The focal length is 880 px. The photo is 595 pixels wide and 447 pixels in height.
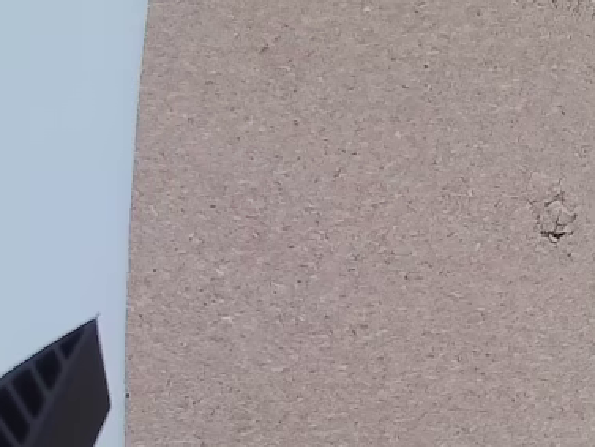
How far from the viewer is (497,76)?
244 millimetres

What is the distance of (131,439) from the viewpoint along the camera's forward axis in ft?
0.782

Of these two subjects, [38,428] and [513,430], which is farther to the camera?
[513,430]

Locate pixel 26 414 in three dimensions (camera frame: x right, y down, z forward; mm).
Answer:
(-37, 25, 109)

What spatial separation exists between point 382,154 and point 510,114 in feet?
0.127

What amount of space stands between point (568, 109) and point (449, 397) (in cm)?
9.0

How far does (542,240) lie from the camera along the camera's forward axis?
0.785ft

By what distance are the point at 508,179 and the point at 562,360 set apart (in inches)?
2.12

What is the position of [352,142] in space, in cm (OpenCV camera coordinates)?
(1.5, -2.3, 24.4)

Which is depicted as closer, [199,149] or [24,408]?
[24,408]

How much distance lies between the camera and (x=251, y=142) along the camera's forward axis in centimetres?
24.6

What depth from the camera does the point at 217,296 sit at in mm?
242

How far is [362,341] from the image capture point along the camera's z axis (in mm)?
239

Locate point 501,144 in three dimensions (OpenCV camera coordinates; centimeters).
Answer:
(5.7, -2.3, 24.2)

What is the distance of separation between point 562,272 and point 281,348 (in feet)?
0.269

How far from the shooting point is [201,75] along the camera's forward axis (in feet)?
0.817

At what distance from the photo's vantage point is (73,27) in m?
0.255

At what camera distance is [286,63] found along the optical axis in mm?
248

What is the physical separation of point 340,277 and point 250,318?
0.027 metres

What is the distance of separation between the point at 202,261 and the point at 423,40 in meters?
0.090

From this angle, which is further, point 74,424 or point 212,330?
point 212,330
